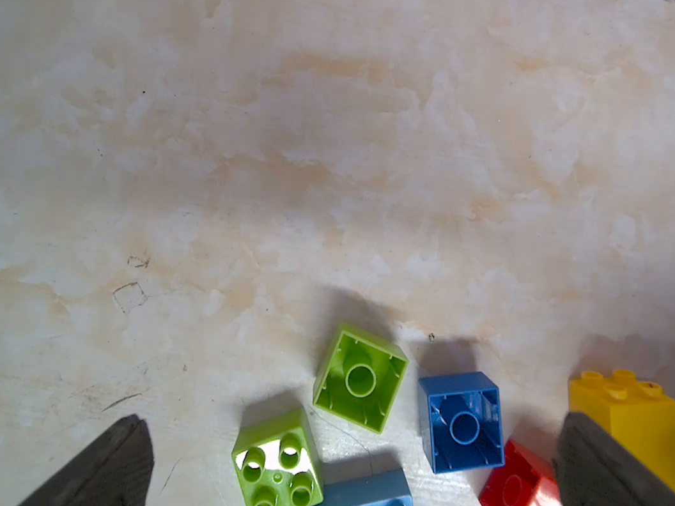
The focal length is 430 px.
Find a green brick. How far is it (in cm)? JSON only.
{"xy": [356, 385], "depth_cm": 18.4}
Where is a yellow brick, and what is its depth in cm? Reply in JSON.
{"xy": [629, 406], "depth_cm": 18.1}
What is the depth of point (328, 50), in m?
0.210
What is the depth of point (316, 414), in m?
0.202
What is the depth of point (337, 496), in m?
0.191
